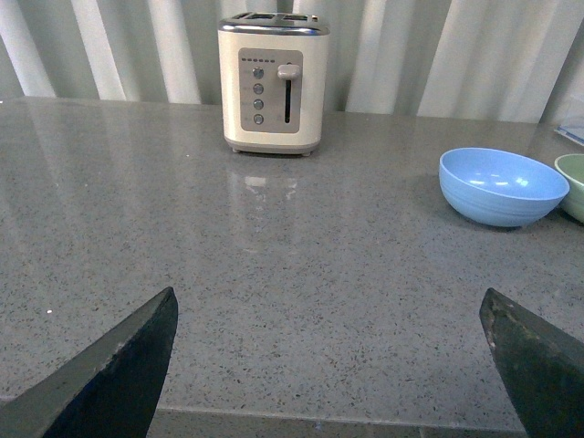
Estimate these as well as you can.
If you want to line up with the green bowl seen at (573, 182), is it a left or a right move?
With respect to the fingers, the green bowl seen at (573, 182) is located on the right.
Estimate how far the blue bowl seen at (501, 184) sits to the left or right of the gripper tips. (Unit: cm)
For the fingers to line up with the blue bowl seen at (501, 184), the hand should shift 25.4 cm right.
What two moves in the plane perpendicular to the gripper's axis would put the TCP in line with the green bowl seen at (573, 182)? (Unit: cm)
To center the green bowl seen at (573, 182) on the tool axis, the gripper moves 29.8 cm right and 8.8 cm down.
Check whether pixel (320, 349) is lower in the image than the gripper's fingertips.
Yes.
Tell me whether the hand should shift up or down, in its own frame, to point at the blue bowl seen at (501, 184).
To aim directly at the blue bowl seen at (501, 184), the end effector must shift, in its own frame, down.
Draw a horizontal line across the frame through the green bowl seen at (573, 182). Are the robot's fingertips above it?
No.
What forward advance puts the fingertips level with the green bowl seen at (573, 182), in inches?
The forward offset of the green bowl seen at (573, 182) from the gripper's fingertips along the gripper's pointing direction is 11.2 in.
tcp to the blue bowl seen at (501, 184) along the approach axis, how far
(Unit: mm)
Along the tool axis, the blue bowl seen at (501, 184) sits beyond the tool tip by 338 mm.
